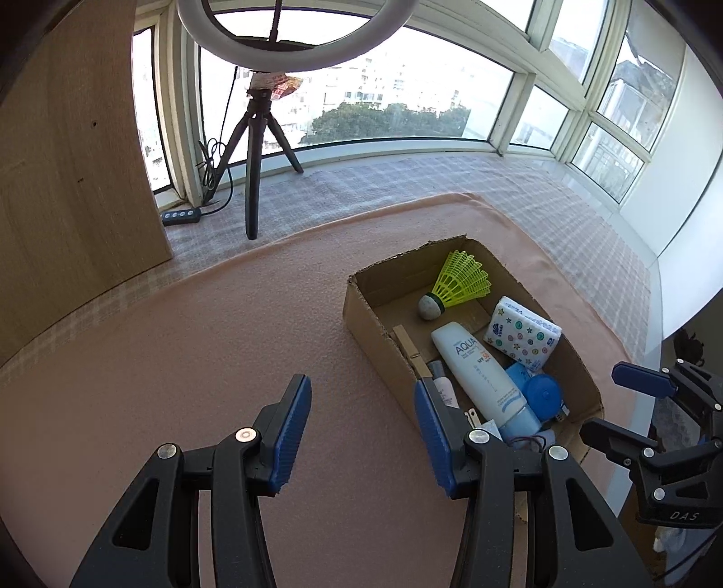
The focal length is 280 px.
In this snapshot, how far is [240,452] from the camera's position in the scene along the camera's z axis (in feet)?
0.221

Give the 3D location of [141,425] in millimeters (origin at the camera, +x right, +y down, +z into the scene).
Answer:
(-207, 109, 181)

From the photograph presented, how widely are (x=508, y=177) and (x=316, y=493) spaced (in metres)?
0.811

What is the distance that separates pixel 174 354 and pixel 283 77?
0.328 m

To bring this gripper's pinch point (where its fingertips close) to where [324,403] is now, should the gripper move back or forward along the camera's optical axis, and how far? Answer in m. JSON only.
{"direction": "forward", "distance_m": 0.102}

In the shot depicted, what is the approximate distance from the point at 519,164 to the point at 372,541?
1.054m

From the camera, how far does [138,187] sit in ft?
0.709

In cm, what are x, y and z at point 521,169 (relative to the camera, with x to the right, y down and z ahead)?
(52.0, -45.8, 72.3)

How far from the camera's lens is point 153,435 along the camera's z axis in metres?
0.180

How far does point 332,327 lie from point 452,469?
0.220 meters

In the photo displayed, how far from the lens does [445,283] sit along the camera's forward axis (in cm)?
28.2

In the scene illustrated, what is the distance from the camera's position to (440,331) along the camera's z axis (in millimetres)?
267

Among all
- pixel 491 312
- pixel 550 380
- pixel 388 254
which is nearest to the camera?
pixel 550 380

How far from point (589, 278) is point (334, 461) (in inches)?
22.64

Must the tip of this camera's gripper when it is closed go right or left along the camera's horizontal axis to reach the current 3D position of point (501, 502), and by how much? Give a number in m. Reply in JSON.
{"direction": "right", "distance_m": 0.034}

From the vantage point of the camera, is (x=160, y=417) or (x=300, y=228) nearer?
(x=160, y=417)

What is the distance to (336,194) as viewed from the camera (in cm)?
42.4

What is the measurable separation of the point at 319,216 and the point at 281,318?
0.177 m

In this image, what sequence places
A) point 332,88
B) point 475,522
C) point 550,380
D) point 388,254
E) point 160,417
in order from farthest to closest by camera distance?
1. point 332,88
2. point 388,254
3. point 550,380
4. point 160,417
5. point 475,522

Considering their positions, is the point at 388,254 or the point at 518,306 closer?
the point at 518,306

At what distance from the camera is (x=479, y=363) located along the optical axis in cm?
24.0

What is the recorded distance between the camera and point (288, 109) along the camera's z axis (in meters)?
0.393

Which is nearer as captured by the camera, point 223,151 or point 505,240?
point 223,151

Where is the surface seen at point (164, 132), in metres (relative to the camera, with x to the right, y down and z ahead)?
(-0.288, -0.254, 0.263)

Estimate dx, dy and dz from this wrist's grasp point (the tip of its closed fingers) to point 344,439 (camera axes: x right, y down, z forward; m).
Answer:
(-0.016, 0.075, 0.086)

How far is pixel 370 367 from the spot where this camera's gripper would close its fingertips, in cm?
13.1

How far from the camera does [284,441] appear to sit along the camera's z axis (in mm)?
78
